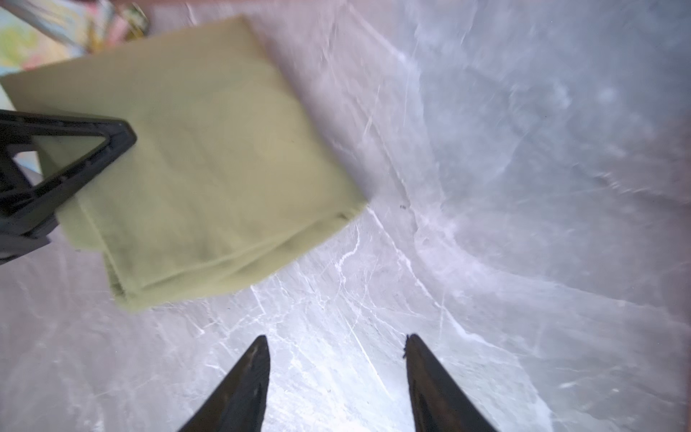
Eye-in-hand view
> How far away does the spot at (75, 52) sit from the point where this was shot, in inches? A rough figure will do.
11 inches
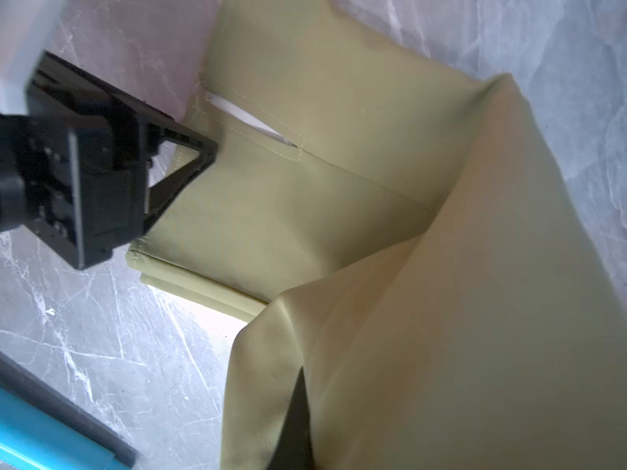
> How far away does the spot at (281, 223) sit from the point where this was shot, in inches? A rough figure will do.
8 inches
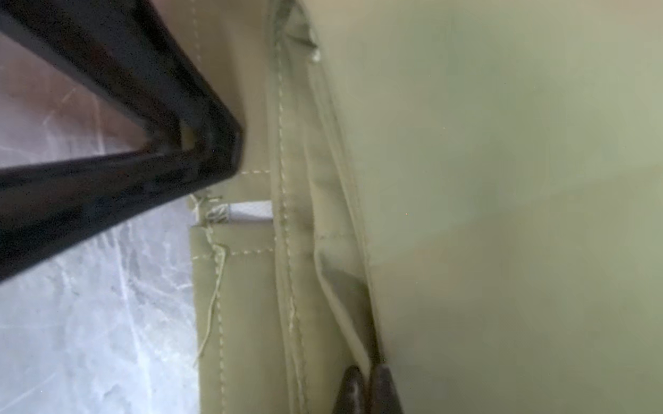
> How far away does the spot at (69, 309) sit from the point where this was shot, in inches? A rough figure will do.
4 inches
